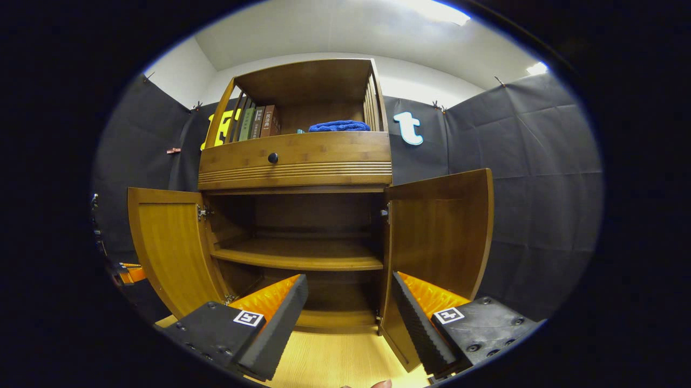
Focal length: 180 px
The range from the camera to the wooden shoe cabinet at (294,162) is 37.7 cm.
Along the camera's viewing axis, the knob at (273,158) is 35.8 cm out.
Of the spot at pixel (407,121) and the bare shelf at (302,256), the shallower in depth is the bare shelf at (302,256).
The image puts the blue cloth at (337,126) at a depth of 48.2 cm.
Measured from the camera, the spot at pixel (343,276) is 79.2 cm away.
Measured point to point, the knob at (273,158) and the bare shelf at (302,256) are 33.6 cm apart.
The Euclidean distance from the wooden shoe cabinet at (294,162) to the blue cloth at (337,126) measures 20.6 cm.
